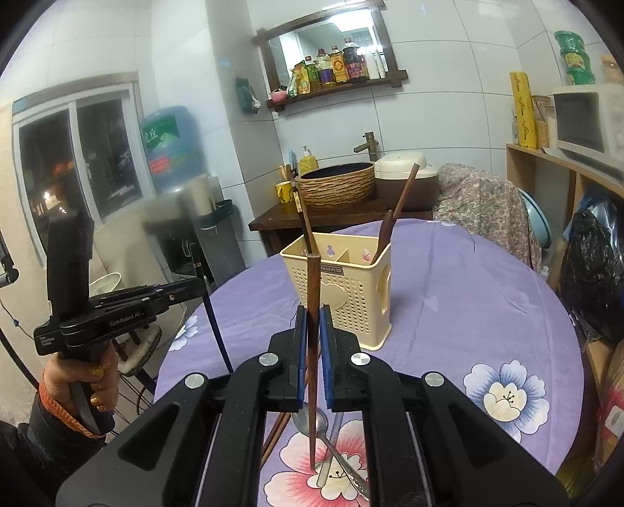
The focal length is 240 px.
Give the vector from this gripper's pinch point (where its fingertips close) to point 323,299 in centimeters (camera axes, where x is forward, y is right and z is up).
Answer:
(20.1, 1.5, -3.0)

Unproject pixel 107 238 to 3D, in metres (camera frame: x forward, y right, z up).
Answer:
(0.836, -0.978, 0.065)

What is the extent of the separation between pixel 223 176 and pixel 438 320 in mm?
1094

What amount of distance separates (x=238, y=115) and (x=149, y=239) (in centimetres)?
78.4

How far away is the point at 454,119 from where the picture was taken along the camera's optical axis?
0.911 m

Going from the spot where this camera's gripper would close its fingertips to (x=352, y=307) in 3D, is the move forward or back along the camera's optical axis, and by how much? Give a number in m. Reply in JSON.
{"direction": "forward", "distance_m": 0.181}

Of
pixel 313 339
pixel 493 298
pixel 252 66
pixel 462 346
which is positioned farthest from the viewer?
pixel 252 66

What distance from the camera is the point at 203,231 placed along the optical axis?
1.020 meters

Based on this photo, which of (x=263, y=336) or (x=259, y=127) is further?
(x=259, y=127)

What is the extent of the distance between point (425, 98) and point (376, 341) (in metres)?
1.168

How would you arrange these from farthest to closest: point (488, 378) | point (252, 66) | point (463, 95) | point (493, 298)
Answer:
point (252, 66), point (463, 95), point (493, 298), point (488, 378)

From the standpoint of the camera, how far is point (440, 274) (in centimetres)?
43.7

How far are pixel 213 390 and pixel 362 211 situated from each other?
2.863 feet

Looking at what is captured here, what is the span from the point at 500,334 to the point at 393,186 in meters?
0.596

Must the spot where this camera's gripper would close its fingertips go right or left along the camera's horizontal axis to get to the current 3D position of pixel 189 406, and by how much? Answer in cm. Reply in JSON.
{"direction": "left", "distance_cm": 3.5}

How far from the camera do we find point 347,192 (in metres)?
0.906

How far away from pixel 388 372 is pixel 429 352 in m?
0.289

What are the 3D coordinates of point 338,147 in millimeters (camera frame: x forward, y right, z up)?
(1216, 141, 566)

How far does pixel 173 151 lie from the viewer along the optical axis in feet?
2.888

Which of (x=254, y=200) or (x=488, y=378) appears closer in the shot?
(x=488, y=378)

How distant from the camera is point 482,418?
0.040 meters

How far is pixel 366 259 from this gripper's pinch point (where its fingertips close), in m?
0.220

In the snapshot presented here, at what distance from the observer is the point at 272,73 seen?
42.95 inches

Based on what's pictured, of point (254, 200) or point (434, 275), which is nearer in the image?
point (434, 275)

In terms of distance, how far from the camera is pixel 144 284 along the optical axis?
3.344 feet

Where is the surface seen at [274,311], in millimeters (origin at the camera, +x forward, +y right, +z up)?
(462, -75, -118)

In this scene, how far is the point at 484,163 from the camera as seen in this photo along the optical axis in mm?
946
